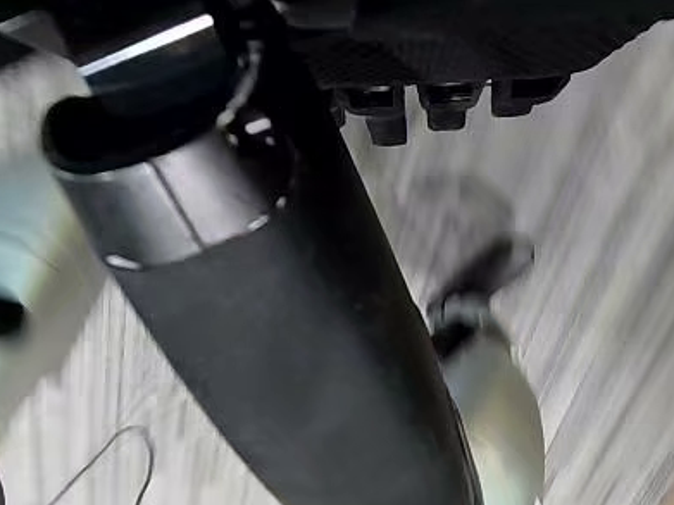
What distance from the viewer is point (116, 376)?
36.75 inches

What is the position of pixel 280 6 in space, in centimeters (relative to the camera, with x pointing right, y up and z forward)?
(-0.7, 3.0, 6.7)

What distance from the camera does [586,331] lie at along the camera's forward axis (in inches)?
27.23

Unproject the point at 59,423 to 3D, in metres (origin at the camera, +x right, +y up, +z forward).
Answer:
(-0.494, -0.308, 1.000)

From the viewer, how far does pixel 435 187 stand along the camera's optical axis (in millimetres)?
693

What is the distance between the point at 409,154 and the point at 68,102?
2.110ft

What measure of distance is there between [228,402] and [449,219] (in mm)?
652

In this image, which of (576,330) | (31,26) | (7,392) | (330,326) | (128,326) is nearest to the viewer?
(330,326)

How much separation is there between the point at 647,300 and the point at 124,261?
73.8 cm

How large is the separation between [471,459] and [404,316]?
41 millimetres

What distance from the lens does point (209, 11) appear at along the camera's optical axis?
0.058m

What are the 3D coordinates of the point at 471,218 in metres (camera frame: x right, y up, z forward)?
(0.183, 0.049, 0.691)

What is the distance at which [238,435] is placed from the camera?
0.079 m

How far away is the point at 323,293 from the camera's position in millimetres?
65

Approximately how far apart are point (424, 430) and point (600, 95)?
641 mm

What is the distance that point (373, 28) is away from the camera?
0.237 ft

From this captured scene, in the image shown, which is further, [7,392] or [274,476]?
[7,392]

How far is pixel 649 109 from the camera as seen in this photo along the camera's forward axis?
58.8 centimetres

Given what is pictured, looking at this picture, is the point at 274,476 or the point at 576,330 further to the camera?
the point at 576,330

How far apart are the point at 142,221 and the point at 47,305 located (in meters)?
0.277

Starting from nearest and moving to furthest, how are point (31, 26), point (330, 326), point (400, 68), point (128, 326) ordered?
point (330, 326) < point (400, 68) < point (31, 26) < point (128, 326)

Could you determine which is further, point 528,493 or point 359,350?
point 528,493

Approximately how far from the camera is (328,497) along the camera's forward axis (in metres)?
0.084
